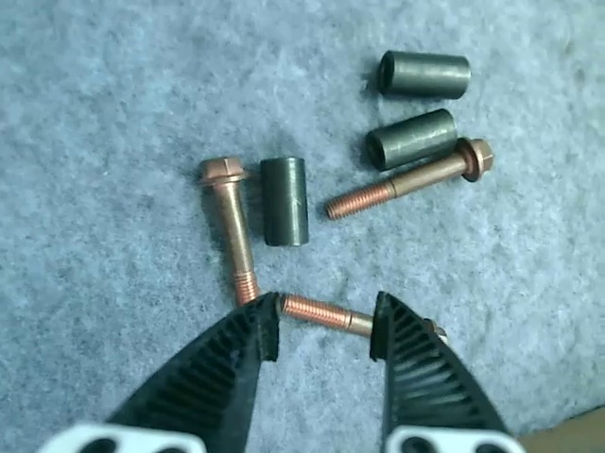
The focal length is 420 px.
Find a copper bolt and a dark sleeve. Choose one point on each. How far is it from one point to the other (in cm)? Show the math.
Copper bolt: at (317, 312), depth ≈ 18.0 cm
Dark sleeve: at (285, 200), depth ≈ 16.4 cm
Offset in the image plane ≈ 4.8 cm
Depth offset = 18.0 - 16.4 = 1.6 cm
Total distance = √(offset in the image plane² + depth offset²) = √(4.8² + 1.6²) = 5.1 cm
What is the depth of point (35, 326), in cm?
16.0
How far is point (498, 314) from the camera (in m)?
0.208
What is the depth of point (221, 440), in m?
0.078
